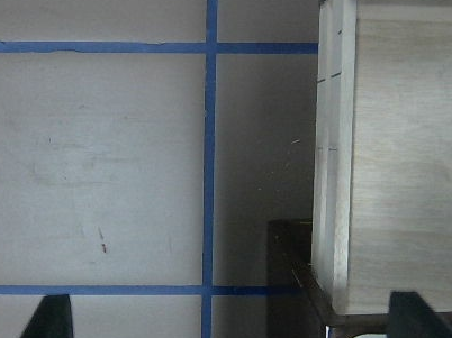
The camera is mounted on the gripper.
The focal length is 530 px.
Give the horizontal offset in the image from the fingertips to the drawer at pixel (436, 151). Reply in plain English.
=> Should be 6.3 in right.
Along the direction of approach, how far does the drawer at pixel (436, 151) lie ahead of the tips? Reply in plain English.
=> Estimated 9.0 in.
